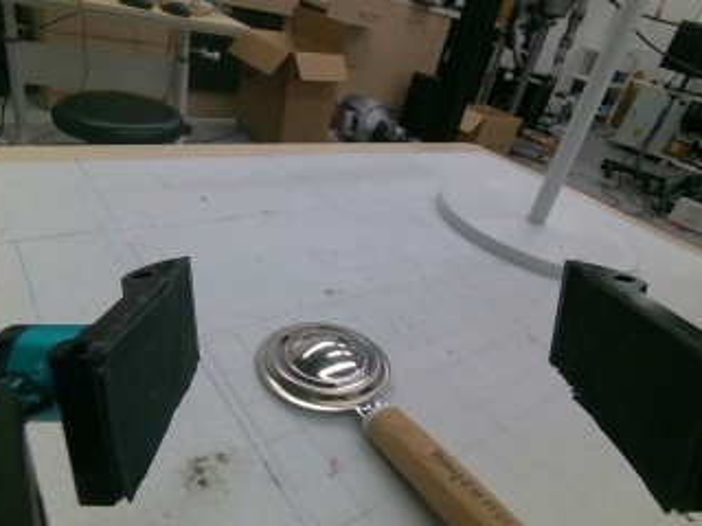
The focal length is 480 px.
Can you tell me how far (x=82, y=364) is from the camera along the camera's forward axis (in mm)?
60

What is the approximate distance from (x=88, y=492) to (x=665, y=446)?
0.279 ft

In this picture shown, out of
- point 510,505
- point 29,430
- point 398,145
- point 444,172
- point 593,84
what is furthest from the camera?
point 398,145

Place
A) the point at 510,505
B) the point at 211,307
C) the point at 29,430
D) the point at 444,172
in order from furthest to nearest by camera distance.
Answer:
the point at 444,172 → the point at 211,307 → the point at 510,505 → the point at 29,430

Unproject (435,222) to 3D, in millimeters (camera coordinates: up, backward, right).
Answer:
(41, -482, 84)

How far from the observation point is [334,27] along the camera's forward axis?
2484mm

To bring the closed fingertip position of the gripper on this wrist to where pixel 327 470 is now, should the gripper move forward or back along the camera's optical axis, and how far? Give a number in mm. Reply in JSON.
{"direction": "forward", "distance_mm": 97}

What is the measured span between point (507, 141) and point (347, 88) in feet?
3.59

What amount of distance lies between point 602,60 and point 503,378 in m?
0.33

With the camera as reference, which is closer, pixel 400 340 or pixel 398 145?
pixel 400 340

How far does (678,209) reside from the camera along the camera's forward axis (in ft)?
9.85

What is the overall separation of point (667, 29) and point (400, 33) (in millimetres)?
1892

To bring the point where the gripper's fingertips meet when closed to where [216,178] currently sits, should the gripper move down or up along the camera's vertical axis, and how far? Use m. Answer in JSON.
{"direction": "up", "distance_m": 0.089}

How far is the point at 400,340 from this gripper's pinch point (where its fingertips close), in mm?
196

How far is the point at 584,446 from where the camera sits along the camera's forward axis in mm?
260

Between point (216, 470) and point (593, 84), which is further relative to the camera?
point (593, 84)

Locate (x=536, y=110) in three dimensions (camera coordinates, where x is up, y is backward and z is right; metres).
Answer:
(1.210, -3.829, 1.465)

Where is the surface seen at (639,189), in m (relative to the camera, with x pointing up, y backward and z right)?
(0.519, -3.429, 2.029)

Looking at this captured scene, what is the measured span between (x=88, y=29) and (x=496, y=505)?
232.3cm

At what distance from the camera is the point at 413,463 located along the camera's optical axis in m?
0.20

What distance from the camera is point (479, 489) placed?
199mm

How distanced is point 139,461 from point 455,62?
65.77 inches

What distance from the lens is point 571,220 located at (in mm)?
548

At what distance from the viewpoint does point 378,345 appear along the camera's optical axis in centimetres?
29.4

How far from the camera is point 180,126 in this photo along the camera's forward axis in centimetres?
121.5

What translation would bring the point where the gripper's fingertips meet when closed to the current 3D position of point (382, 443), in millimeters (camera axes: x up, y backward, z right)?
(-75, -103, 10)

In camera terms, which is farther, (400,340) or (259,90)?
(259,90)
